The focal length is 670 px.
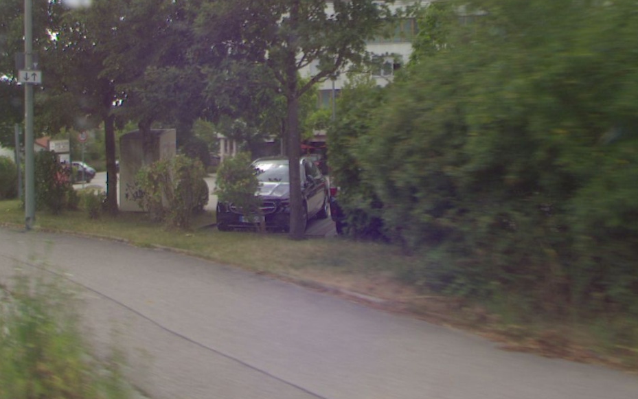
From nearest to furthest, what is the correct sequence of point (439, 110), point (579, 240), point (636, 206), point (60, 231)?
point (636, 206)
point (579, 240)
point (439, 110)
point (60, 231)

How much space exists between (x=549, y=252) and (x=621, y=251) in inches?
21.2

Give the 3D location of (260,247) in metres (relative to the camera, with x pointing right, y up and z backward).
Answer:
(-0.79, -0.60, -8.96)

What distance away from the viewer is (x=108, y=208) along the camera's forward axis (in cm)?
1641

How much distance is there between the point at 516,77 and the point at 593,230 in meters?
1.07

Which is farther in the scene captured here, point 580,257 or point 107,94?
point 107,94

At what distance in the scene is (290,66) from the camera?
38.7 feet

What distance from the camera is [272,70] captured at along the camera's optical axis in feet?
36.4

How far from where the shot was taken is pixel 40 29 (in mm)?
13578

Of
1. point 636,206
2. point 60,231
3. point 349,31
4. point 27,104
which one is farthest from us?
point 27,104

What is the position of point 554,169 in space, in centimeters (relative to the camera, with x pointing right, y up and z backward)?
(175, 23, -531)

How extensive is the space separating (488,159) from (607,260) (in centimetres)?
107

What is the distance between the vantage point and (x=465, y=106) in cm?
533

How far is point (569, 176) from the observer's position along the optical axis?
5169mm

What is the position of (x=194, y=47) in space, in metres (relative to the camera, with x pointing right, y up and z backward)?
(-2.42, 2.84, -12.68)

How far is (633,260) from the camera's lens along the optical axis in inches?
189

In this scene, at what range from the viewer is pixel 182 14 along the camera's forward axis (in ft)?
42.1

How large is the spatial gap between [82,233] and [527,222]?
25.9ft

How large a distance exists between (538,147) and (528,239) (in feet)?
2.23

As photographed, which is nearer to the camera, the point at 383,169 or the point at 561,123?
the point at 561,123

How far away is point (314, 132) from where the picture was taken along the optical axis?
56.8m

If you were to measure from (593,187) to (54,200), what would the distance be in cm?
1258

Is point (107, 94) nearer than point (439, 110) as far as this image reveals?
No
